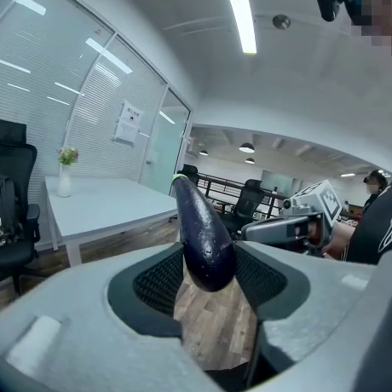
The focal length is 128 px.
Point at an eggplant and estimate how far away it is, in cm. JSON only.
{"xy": [202, 234], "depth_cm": 9.6}
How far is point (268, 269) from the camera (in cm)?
6.0
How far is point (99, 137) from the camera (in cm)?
110.6
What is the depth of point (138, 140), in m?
1.64
